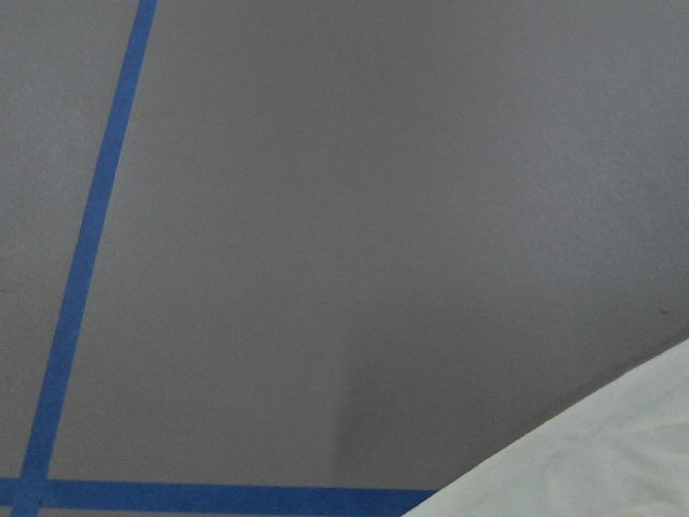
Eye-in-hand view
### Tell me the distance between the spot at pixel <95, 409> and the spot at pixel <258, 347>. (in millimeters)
about 67 mm

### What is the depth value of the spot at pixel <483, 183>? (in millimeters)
about 239 mm

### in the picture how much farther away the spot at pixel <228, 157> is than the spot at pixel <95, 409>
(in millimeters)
about 45 mm

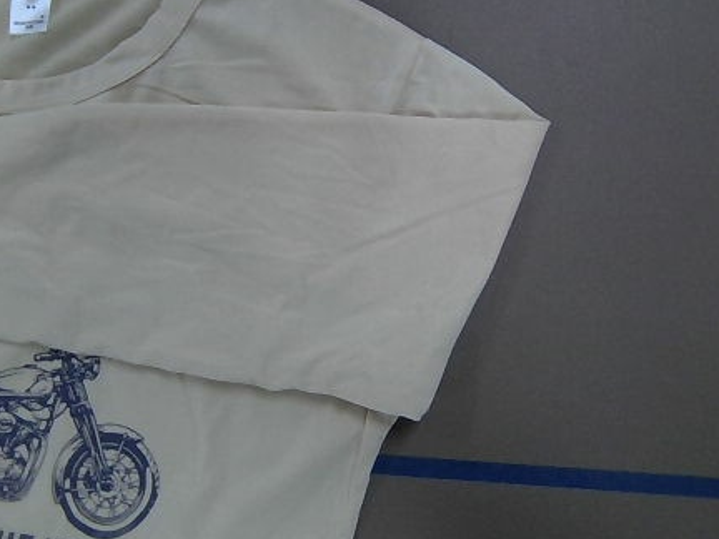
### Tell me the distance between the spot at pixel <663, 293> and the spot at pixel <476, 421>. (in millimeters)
about 110 mm

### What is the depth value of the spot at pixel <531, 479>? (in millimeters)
about 376 mm

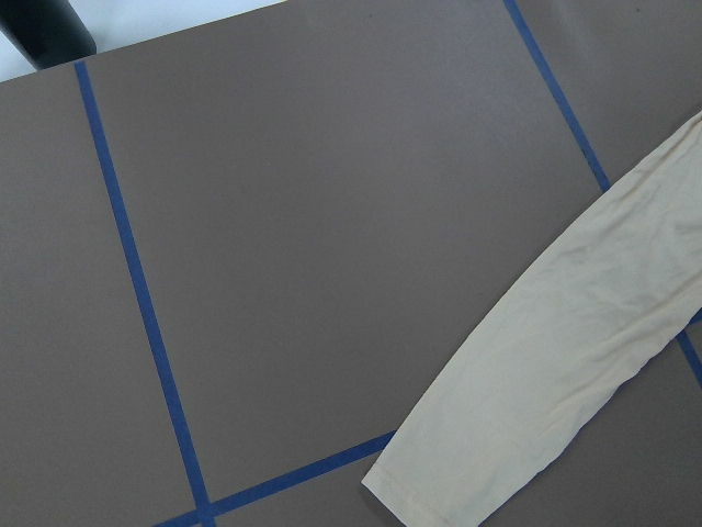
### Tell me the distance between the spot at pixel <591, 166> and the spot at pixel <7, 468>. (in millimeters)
about 524 mm

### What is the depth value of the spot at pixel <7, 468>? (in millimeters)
about 368 mm

